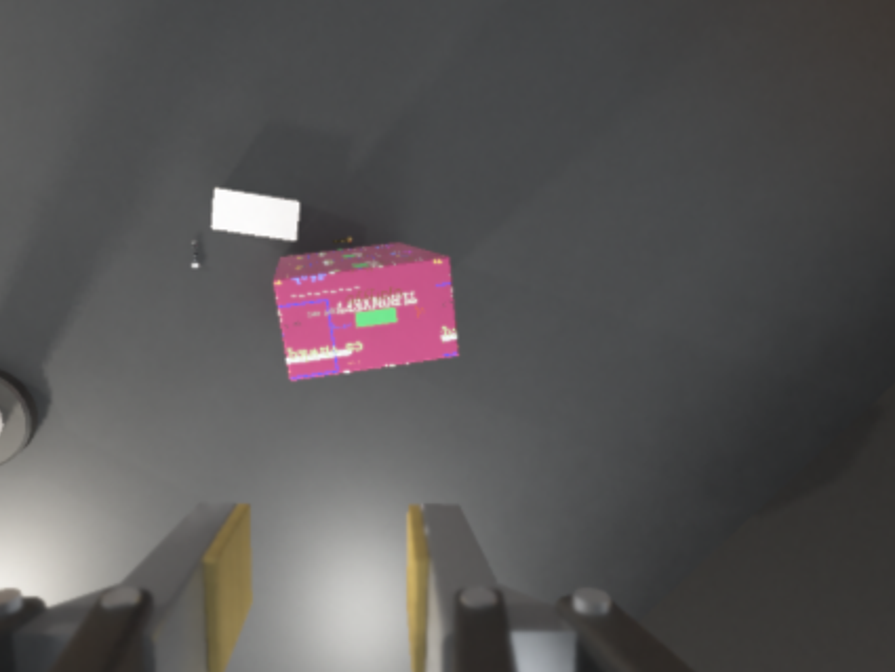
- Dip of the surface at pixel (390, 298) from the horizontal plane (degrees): 0 deg
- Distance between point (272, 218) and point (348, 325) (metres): 0.192 m
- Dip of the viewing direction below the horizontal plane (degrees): 74 deg
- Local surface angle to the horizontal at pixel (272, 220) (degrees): 0 deg
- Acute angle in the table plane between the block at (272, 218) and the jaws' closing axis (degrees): 8 deg
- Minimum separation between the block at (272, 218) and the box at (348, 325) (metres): 0.014 m
